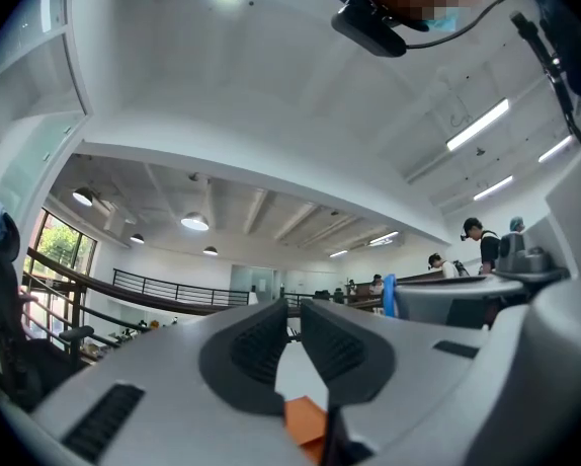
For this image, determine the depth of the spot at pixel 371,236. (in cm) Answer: About 568.0 centimeters
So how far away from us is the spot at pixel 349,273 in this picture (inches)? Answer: About 263.8 inches
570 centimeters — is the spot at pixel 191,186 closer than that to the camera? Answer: Yes
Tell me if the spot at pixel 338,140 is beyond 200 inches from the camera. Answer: No
